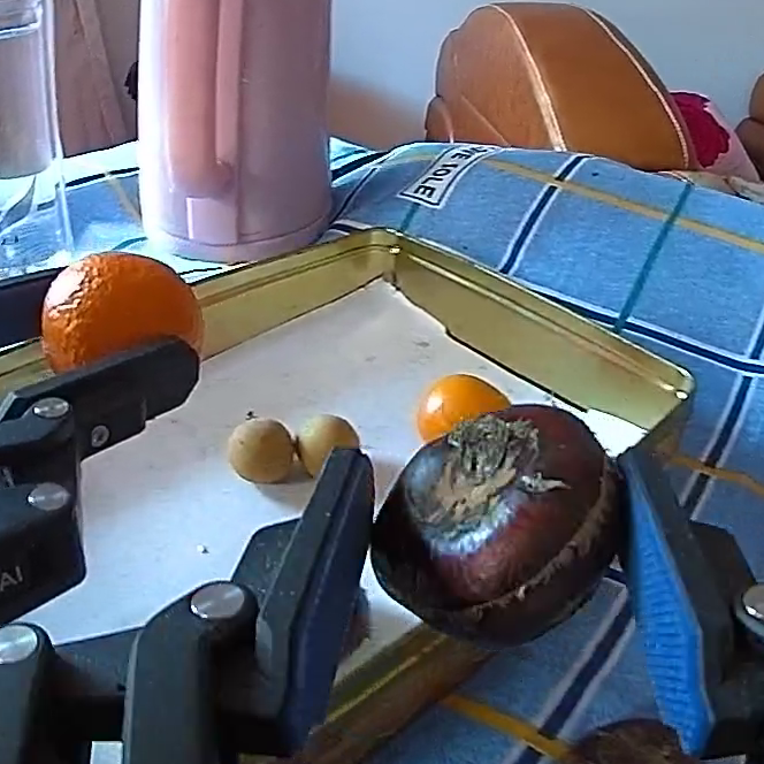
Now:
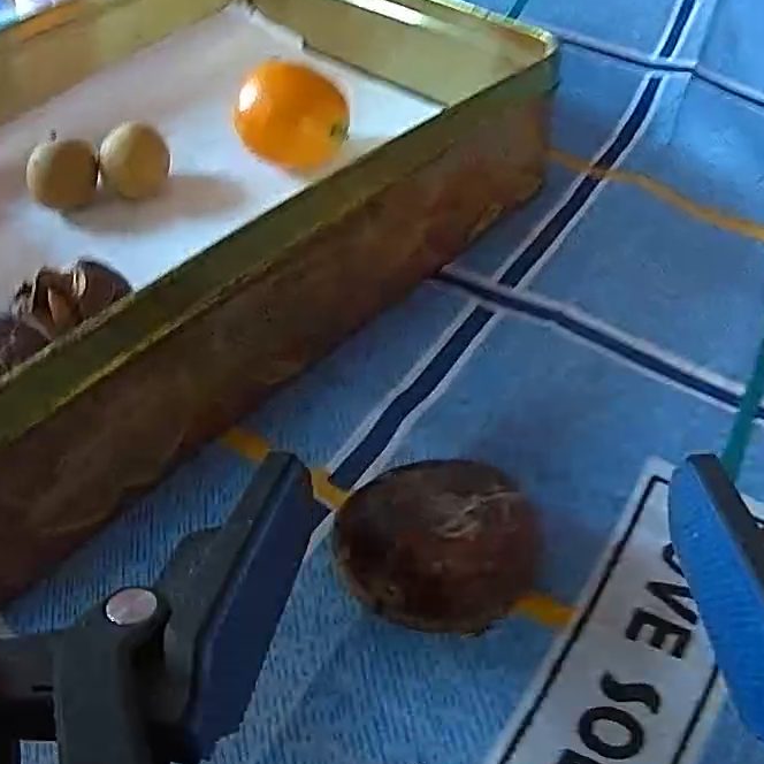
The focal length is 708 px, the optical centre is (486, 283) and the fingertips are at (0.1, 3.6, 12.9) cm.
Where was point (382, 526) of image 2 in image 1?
out of view
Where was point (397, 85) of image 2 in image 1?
[544, 389]
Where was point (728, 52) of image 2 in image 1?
out of view
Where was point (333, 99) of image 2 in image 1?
[502, 408]
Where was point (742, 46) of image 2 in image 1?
out of view
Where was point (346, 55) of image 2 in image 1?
[492, 352]
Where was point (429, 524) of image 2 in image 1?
out of view
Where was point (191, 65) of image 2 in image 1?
[345, 339]
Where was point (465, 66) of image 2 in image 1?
[605, 381]
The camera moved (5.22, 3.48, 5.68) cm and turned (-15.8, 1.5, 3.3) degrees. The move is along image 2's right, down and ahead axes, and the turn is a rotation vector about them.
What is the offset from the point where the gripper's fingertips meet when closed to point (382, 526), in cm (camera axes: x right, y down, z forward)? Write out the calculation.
Match in image 1: out of view, so can't triangulate
Depth by eye ≈ 12.4 cm
Right of the camera ≈ -1.9 cm
Down from the camera ≈ 4.5 cm
From the fingertips = (right, down, depth) − fingertips = (-1.9, 4.5, 12.4) − (0.1, 3.6, 12.9) = (-2.0, 0.9, -0.5) cm
Between the fingers? maybe
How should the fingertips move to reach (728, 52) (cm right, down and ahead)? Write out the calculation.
Match in image 1: out of view, so can't triangulate
Depth by eye ≈ 29.5 cm
Right of the camera ≈ 11.0 cm
Down from the camera ≈ -10.5 cm
From the fingertips = (right, down, depth) − fingertips = (11.0, -10.5, 29.5) − (0.1, 3.6, 12.9) = (10.9, -14.1, 16.6) cm
Between the fingers? no
